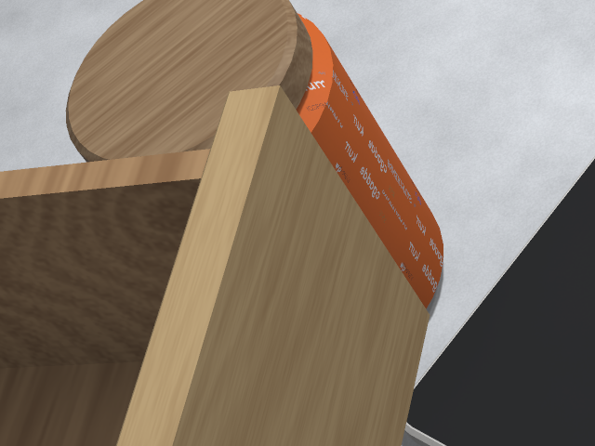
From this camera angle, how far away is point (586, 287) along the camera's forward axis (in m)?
0.561

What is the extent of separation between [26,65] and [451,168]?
220mm

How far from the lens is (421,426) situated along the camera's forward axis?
55.6cm

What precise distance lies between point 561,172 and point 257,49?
13.1 cm

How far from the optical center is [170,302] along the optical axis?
347 millimetres

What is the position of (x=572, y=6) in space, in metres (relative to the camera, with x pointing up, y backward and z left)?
(0.077, -0.650, -0.097)

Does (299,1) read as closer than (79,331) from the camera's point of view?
No

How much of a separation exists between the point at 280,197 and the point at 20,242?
83 mm

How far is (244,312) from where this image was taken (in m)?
0.353

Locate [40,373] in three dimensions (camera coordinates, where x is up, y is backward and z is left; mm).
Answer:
(-38, -472, 66)

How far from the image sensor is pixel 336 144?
53.4cm

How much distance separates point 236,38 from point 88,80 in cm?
4.9

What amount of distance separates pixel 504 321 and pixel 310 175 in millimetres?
199

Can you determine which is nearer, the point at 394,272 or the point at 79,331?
the point at 394,272

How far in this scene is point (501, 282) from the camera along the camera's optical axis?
577mm

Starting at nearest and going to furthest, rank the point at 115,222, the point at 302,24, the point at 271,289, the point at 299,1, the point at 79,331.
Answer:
the point at 271,289
the point at 115,222
the point at 79,331
the point at 302,24
the point at 299,1

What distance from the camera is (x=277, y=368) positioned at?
363 millimetres

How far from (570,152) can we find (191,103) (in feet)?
0.487

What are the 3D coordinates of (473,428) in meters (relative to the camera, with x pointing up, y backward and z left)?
(-0.061, -0.547, -0.052)

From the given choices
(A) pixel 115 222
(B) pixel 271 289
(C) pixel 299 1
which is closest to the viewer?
(B) pixel 271 289

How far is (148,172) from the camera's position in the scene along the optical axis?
0.397 m

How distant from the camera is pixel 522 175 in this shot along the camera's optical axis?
0.611m

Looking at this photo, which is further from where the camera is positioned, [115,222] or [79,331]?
[79,331]
